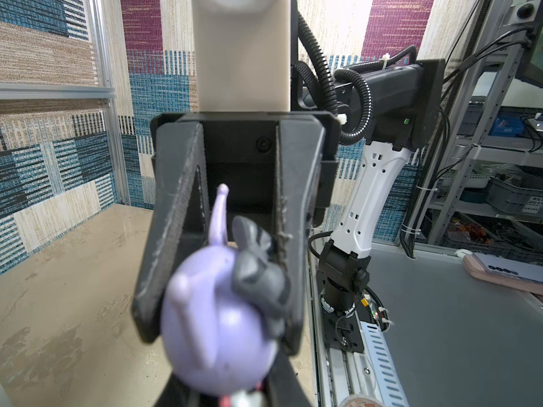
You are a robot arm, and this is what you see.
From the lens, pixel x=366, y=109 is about 9 inches away.
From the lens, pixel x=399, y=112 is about 15 inches away.
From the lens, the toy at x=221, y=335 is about 2 inches away.
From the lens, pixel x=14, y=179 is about 19 inches away.
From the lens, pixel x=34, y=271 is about 19 inches away.
